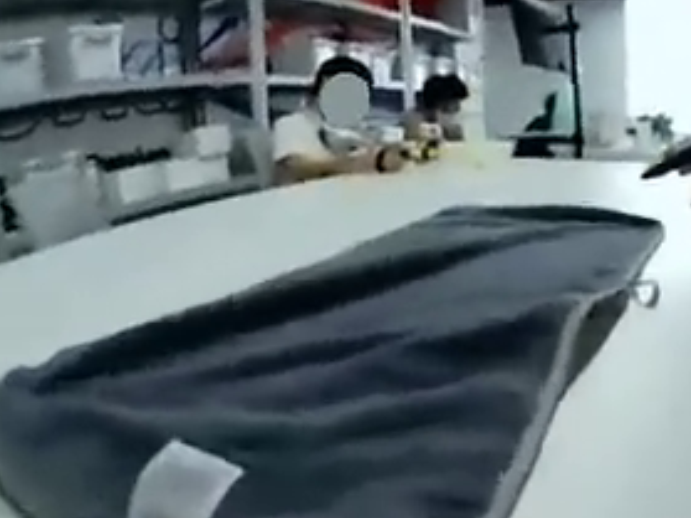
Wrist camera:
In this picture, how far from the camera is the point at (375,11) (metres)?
3.55m
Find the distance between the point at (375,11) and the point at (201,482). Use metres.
3.90m
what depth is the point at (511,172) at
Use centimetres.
136cm
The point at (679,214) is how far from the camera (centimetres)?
68cm
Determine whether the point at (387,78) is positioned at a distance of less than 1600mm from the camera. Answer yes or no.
no
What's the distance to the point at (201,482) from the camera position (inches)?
6in
